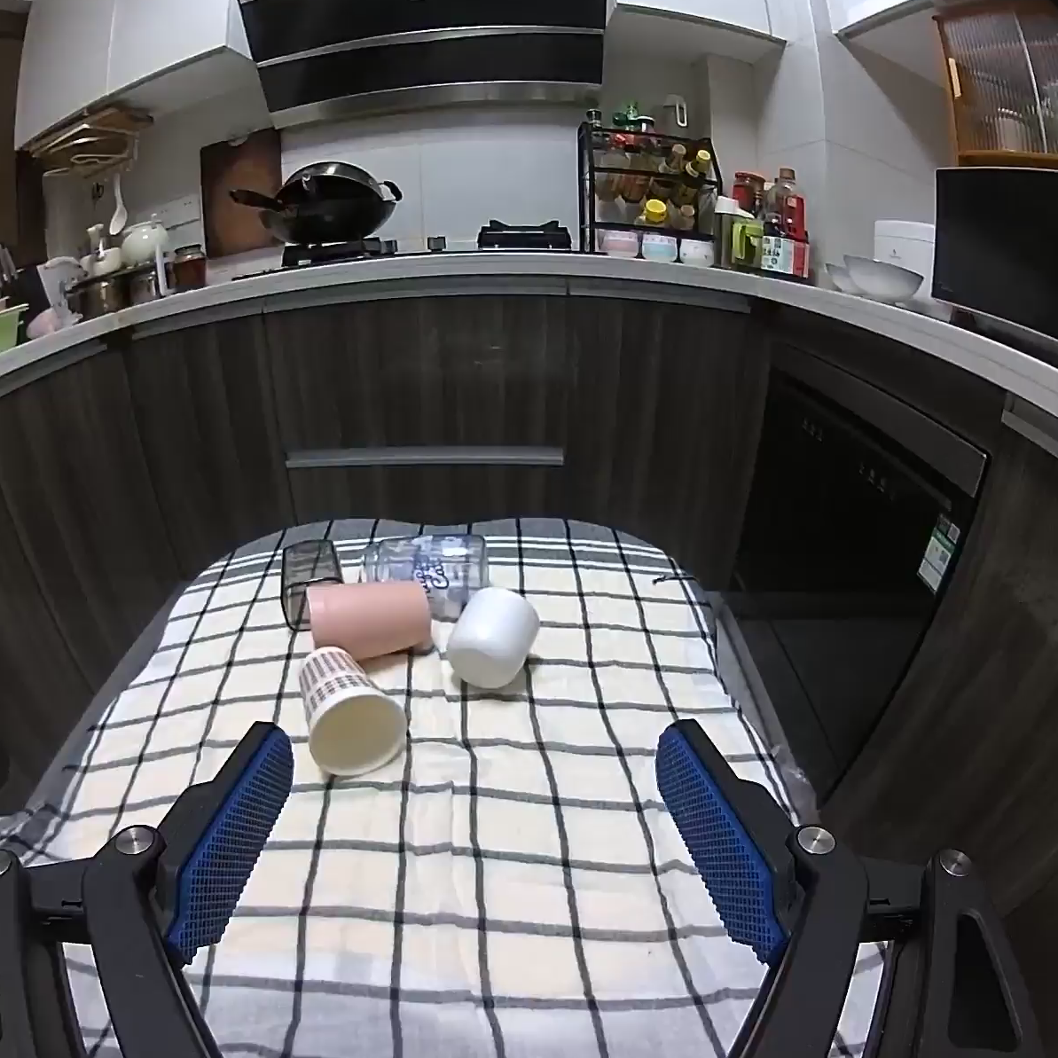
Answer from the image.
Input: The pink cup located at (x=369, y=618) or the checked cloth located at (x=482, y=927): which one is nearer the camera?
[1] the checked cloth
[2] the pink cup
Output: 1
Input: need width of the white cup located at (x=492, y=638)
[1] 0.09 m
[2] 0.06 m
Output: 2
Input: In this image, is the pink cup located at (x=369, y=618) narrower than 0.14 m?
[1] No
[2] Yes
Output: 2
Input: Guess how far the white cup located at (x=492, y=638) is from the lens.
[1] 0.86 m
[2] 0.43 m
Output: 2
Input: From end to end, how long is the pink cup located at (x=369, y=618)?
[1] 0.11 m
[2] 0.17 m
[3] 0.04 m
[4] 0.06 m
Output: 1
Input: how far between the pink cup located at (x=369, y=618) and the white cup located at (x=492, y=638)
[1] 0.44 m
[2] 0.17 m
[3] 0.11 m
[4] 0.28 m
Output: 3
